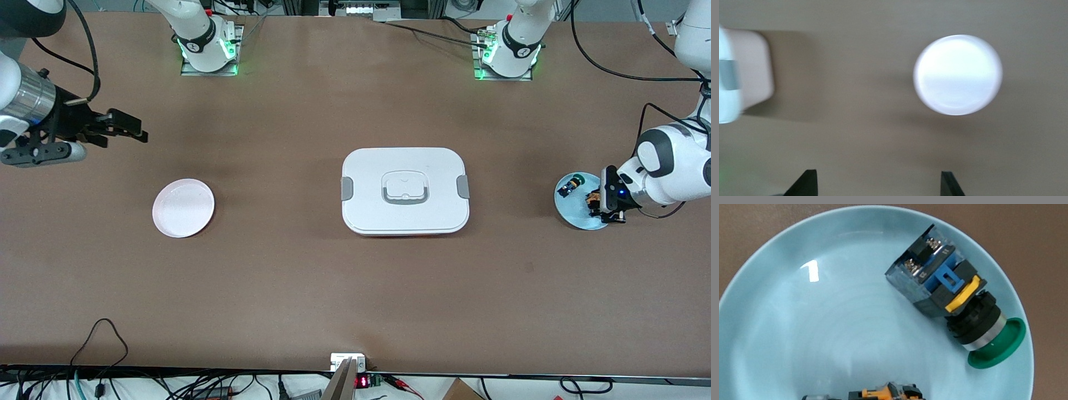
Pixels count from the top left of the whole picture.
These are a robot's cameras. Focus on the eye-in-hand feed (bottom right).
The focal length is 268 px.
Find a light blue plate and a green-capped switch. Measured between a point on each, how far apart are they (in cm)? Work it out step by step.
Light blue plate: pixel (798, 321), depth ~ 16.0 cm
Green-capped switch: pixel (953, 296), depth ~ 13.8 cm
Gap in the image plane ~ 8.8 cm
Depth gap = 16.0 - 13.8 = 2.2 cm
Straight-line distance = sqrt(gap in the image plane**2 + depth gap**2) = sqrt(8.8**2 + 2.2**2) = 9.1 cm
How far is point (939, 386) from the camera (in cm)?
16.9
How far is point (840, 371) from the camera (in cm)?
16.3
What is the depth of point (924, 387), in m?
0.17
